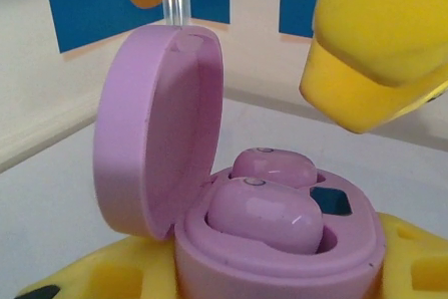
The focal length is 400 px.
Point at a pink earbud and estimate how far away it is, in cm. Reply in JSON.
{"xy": [251, 208], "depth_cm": 6.4}
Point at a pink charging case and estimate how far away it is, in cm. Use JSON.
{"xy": [242, 286], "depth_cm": 5.6}
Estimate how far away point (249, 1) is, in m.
0.765
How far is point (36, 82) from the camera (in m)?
0.592
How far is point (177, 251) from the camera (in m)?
0.065
